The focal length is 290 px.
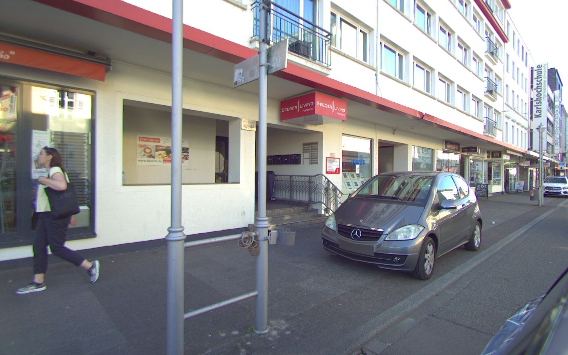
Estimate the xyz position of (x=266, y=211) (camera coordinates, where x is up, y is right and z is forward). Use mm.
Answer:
(-984, -382, 8147)

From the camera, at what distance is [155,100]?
564cm

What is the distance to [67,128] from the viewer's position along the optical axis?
4.89m

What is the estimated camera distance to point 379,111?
9.25 metres

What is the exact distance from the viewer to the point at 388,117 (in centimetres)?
1043

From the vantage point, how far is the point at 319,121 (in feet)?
29.8

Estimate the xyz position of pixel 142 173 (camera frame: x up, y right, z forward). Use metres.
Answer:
(0.02, -3.46, 7.38)

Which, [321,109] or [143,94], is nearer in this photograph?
[143,94]

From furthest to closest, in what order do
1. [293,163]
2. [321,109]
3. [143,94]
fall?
[293,163]
[321,109]
[143,94]

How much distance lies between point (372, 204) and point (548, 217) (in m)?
10.5

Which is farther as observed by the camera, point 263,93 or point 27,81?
point 27,81

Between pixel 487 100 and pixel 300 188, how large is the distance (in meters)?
19.9

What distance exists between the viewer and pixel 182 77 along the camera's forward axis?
2.20 m

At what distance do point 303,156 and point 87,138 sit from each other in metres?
6.17

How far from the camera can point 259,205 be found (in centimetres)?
909

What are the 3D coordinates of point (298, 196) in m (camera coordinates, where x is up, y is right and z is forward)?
(-0.74, 0.60, 9.81)

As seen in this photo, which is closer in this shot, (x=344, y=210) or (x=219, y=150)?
(x=344, y=210)

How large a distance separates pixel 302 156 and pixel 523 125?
32968mm

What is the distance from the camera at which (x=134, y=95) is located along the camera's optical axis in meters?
5.37

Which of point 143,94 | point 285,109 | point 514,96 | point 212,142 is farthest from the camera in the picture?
point 514,96

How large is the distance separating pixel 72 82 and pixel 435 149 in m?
15.3

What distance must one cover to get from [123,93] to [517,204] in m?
18.7

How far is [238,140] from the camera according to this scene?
7024mm
